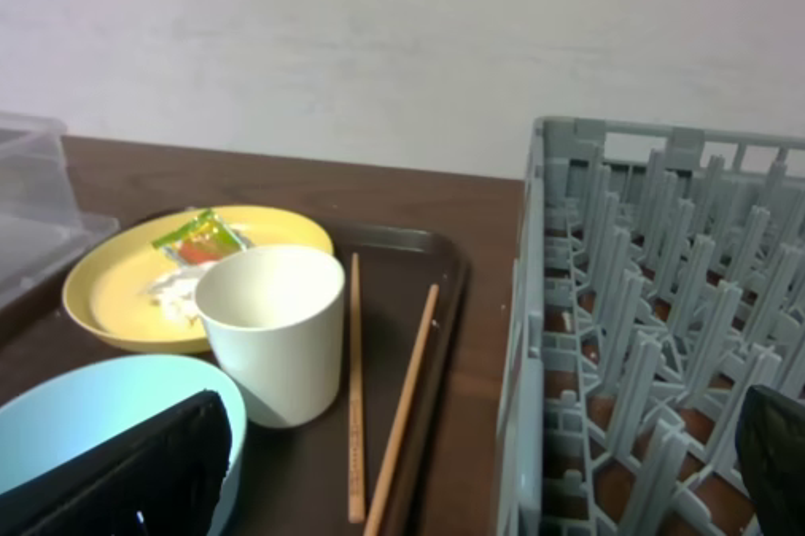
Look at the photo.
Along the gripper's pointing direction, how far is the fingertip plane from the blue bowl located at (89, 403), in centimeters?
13.0 centimeters
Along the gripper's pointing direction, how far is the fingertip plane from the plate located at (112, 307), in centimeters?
24.3 centimeters
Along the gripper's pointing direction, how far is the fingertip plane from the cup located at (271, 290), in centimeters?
19.7 centimeters
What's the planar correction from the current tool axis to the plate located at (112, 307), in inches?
Left: 10.3 inches / down: 4.8 inches
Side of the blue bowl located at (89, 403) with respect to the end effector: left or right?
Left
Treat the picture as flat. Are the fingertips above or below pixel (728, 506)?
Above
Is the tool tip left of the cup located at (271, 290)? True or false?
False
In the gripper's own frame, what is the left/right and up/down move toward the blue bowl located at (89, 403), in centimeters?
Left: 19.5 centimeters / down: 10.9 centimeters
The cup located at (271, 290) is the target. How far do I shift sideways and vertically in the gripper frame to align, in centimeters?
Left: 12.1 centimeters / down: 8.0 centimeters
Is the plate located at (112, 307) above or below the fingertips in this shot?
Above
